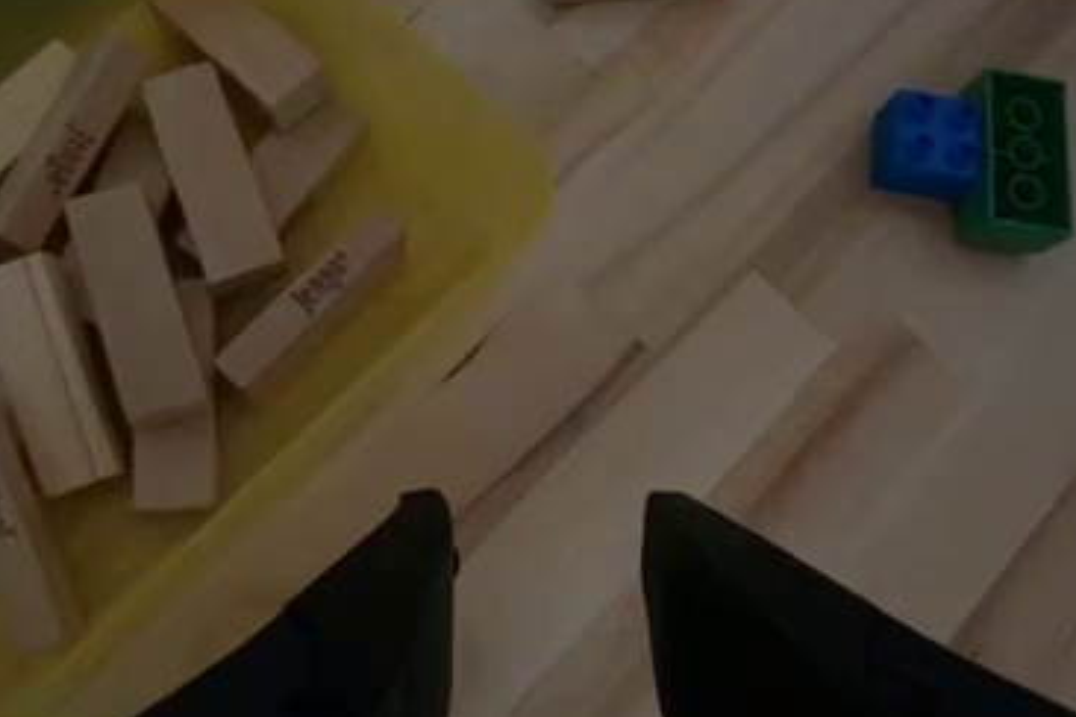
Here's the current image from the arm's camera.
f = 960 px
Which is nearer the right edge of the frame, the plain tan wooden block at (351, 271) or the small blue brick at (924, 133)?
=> the small blue brick
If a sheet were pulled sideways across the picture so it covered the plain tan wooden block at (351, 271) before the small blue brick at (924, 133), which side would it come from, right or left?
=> left
